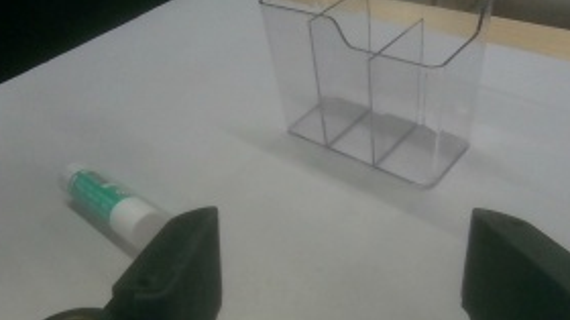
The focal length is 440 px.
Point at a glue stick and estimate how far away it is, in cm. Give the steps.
Position in the image: (100, 196)
Opposite edges: (100, 220), (122, 186)
Span in pixels = sqrt((122 - 100)^2 + (220 - 186)^2) = 40 px
Physical span ≈ 2.6 cm
Depth = focal length * physical span / span in pixels = 440 * 2.6 / 40 = 28.6 cm
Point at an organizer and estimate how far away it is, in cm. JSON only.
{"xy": [353, 62], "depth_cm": 25.6}
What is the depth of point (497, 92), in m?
0.347
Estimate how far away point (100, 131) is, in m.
0.387
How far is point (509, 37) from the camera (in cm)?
44.7
